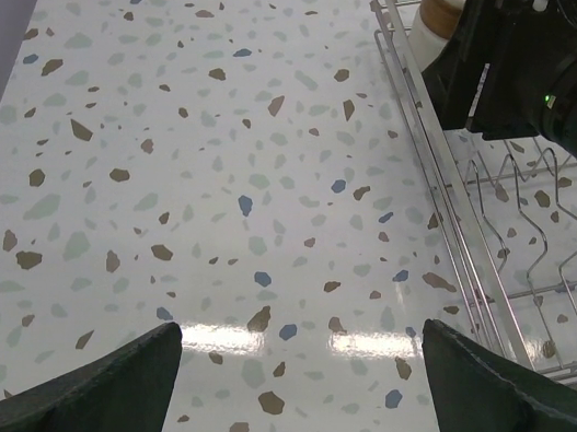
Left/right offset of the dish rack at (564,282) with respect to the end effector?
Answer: 22.2 centimetres to the right
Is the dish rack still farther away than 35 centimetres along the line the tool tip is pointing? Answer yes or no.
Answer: No
